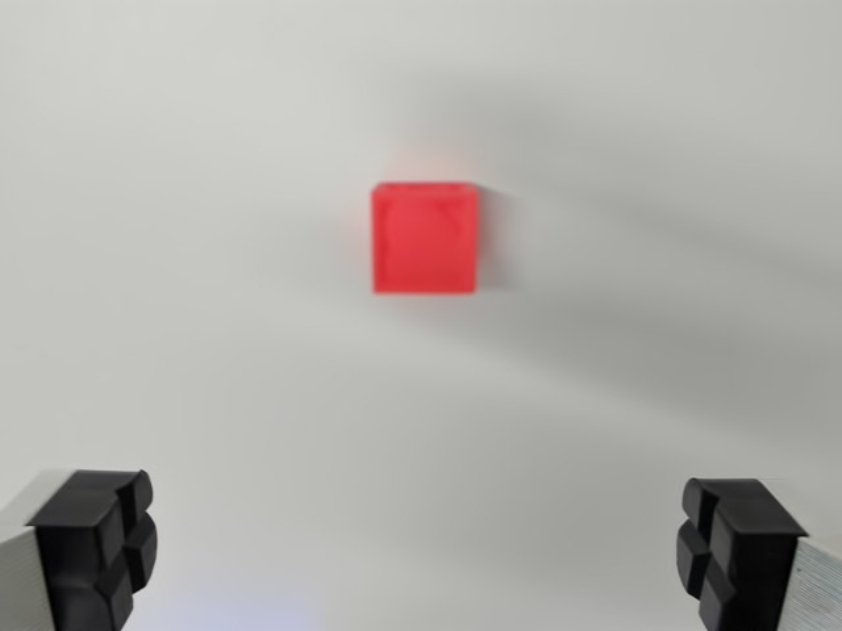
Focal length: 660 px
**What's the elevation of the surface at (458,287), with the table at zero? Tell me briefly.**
The surface at (458,287) is 5.4 centimeters above the table.

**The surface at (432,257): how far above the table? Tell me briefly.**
Measured up from the table, the surface at (432,257) is at 5.4 centimeters.

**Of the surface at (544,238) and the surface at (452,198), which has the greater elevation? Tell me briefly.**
The one that's higher is the surface at (452,198).

